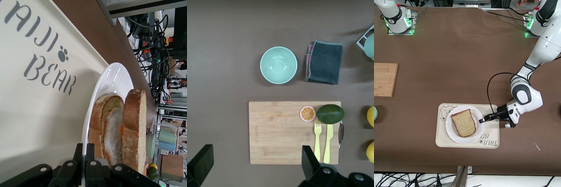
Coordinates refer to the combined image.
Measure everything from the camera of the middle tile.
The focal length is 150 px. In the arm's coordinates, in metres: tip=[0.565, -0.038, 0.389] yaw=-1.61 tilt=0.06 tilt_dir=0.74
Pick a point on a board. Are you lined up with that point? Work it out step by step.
Board: pixel (277, 132)
Where the gripper would land: (269, 102)
Gap right in the picture ~ 0.030 m
Gap up in the picture ~ -0.107 m
Picture right, in the arm's axes = (cos(yaw), sin(yaw)) = (cos(-1.61), sin(-1.61)) = (-0.039, -0.999)
Picture up, in the arm's axes = (-sin(yaw), cos(yaw)) = (0.999, -0.039)
Move = gap right * picture right + gap up * picture up = 0.030 * (-0.039, -0.999) + (-0.107) * (0.999, -0.039) = (-0.108, -0.026) m
New position = tip + move = (0.565, -0.038) + (-0.108, -0.026) = (0.457, -0.064) m
Length of the move = sqrt((-0.108)**2 + (-0.026)**2) = 0.111 m
Lined up (within 0.02 m)? 0.111 >= 0.02, so no
